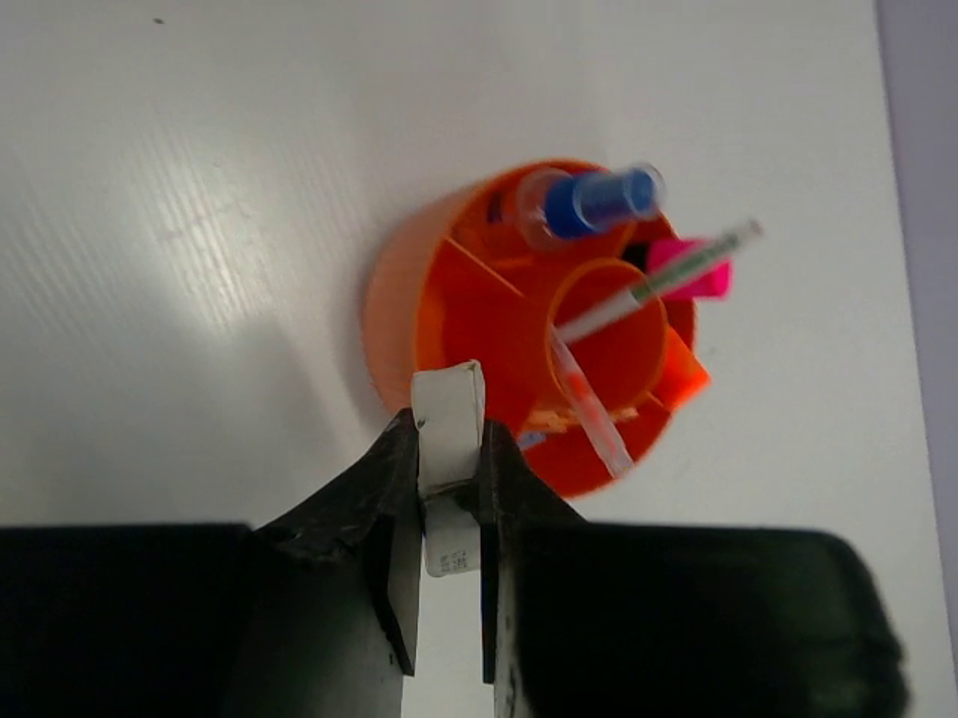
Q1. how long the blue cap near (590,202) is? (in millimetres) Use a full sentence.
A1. The estimate for the length of the blue cap near (590,202) is 45 mm.

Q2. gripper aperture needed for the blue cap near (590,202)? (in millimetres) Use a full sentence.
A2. To fit around the blue cap near (590,202), the fingers should spread 21 mm.

